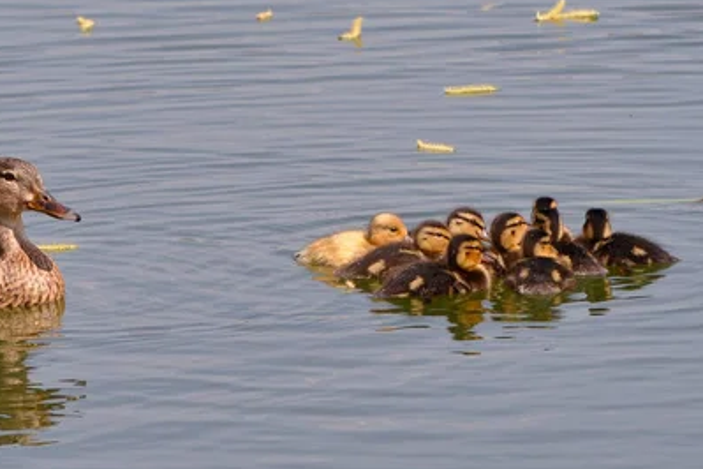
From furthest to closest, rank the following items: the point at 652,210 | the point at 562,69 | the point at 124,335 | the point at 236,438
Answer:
the point at 562,69 → the point at 652,210 → the point at 124,335 → the point at 236,438

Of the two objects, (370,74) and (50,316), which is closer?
(50,316)

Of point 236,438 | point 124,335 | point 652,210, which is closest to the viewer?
point 236,438

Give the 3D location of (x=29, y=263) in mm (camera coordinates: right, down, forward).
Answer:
(-1693, 153, 12105)

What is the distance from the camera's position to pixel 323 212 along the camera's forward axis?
44.0ft

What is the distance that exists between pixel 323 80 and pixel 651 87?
2.39m

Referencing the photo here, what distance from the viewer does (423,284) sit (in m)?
11.8

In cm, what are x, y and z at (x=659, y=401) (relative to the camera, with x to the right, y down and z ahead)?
(131, 71, 987)

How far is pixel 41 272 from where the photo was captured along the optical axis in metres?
12.0

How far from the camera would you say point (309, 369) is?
34.1 ft

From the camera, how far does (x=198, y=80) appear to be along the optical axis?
16.9m

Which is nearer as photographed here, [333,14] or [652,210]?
[652,210]

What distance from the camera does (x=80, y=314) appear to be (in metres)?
11.7

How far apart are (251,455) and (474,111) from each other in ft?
22.6

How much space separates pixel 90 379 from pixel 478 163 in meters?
4.51

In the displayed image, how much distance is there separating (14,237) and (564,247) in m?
2.93

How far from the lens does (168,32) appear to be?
18.7m

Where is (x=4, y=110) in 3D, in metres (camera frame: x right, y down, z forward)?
(-2.42, -0.87, 16.09)

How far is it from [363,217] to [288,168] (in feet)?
3.67

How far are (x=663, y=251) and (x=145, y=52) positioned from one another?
6825mm

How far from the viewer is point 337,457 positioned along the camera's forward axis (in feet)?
30.2

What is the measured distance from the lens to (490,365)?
34.4ft

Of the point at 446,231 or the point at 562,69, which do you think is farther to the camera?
the point at 562,69
